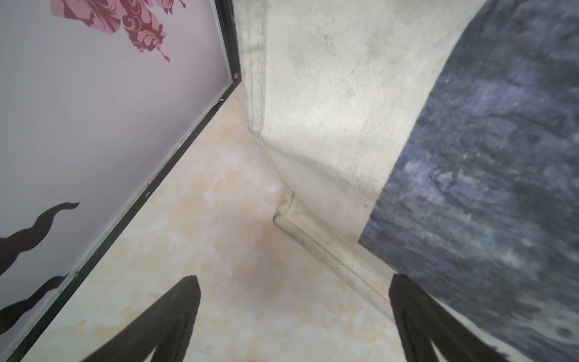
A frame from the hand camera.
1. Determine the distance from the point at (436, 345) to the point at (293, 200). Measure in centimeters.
My estimate is 20.5 cm.
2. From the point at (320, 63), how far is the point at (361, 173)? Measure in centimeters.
5.8 cm
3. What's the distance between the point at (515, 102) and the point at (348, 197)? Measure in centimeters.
Roughly 8.1 cm in a straight line.
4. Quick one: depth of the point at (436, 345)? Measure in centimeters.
Roughly 6.5 cm.
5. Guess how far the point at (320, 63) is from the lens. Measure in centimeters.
Maybe 10.6 cm.
